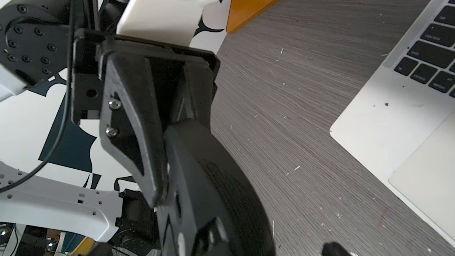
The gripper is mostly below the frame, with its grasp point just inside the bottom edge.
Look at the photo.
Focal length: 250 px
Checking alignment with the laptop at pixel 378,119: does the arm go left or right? Right
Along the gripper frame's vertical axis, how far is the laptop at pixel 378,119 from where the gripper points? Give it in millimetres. Down by 38 mm
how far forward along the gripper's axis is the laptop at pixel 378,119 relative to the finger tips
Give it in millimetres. 175 mm
